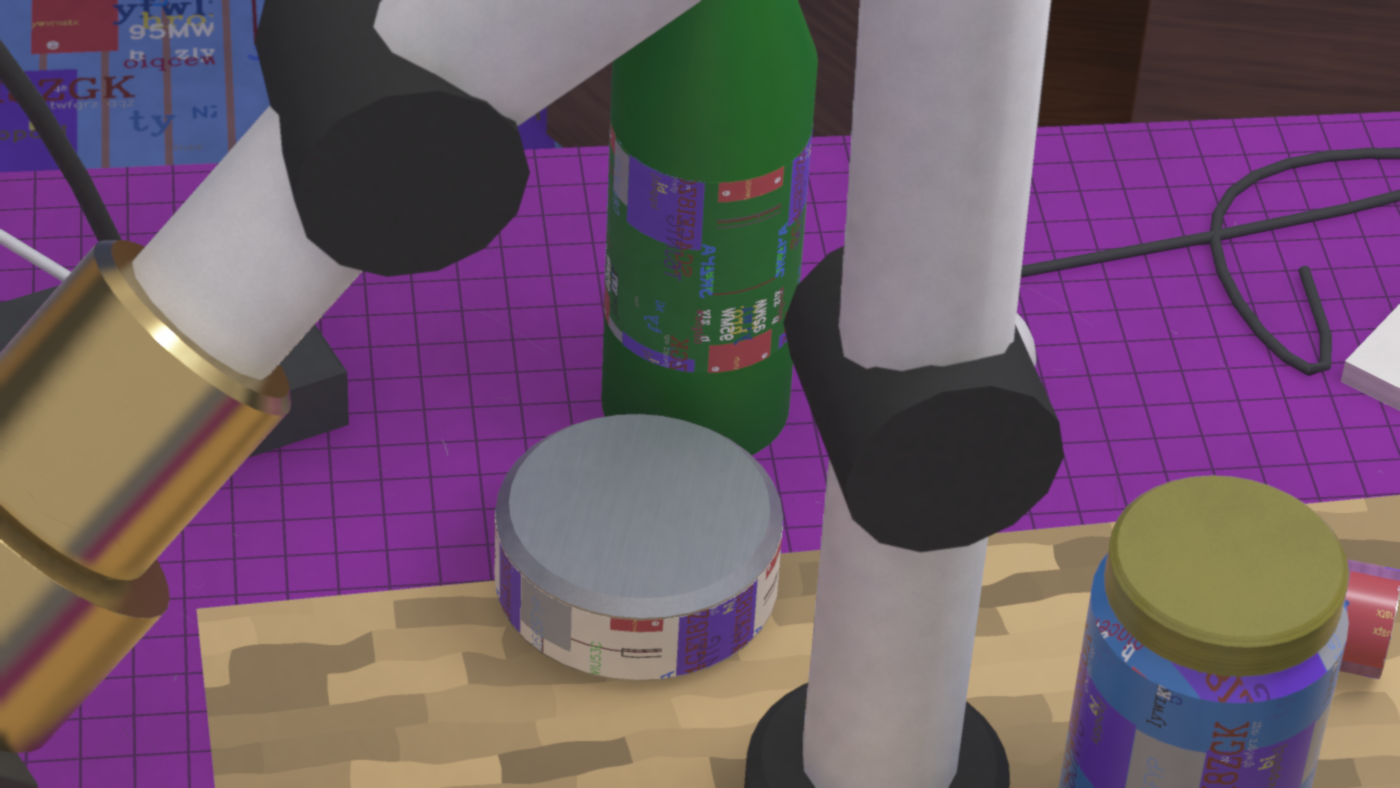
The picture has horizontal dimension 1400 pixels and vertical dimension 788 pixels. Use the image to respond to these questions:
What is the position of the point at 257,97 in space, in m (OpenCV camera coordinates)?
(-0.317, -0.212, 2.649)

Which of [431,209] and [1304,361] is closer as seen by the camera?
[431,209]

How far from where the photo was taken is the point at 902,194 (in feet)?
2.817

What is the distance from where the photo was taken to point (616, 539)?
1079 millimetres

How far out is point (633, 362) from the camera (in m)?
1.134

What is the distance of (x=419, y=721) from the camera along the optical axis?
107.1cm

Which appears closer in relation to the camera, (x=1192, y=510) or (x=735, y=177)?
(x=1192, y=510)

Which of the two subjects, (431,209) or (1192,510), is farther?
(1192,510)

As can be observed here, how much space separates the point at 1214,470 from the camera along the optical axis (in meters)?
1.162

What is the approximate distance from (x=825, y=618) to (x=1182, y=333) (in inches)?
11.02

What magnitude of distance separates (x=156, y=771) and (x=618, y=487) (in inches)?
6.24

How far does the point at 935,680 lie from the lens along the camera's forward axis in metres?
0.972

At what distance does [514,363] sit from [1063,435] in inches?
6.94

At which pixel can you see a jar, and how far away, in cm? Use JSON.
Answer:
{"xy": [1209, 642], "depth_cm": 94.2}

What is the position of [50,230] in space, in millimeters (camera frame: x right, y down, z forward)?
(-214, -54, 1222)

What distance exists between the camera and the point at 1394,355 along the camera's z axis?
119.2cm

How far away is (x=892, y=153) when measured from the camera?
853 millimetres

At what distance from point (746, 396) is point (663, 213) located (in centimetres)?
7.8
